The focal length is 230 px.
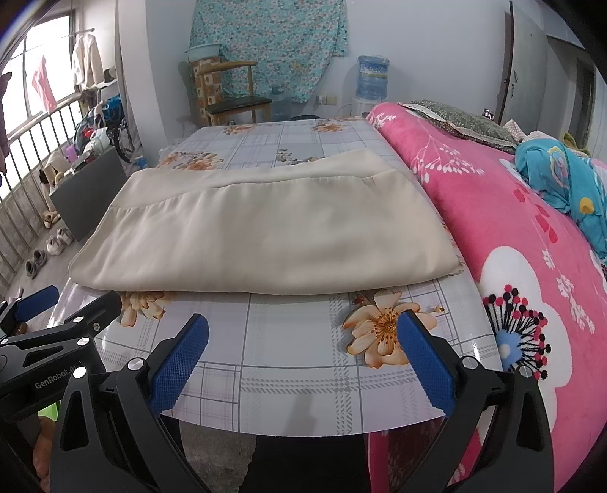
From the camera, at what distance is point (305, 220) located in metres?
0.258

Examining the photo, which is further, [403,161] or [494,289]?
[403,161]

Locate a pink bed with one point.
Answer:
(512, 235)

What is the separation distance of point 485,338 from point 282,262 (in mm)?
224

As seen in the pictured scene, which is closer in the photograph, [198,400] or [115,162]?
[198,400]

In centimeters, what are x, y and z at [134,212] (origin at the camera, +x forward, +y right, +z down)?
(29.5, -25.9, -5.9)

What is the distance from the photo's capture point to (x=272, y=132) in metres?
0.595

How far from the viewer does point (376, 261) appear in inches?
8.91

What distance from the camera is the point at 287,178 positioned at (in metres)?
0.301

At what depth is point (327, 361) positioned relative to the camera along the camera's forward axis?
18.6 centimetres

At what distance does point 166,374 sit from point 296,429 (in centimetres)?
13.5

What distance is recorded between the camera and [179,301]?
22.7 centimetres

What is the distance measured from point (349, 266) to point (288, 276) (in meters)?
0.061

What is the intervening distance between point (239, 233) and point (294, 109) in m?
1.967

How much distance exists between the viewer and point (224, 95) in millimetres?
1686

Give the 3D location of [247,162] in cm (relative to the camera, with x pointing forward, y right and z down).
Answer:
(45.1, -11.0, -18.2)

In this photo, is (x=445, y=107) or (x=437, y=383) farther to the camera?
(x=445, y=107)

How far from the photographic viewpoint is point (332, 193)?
282mm
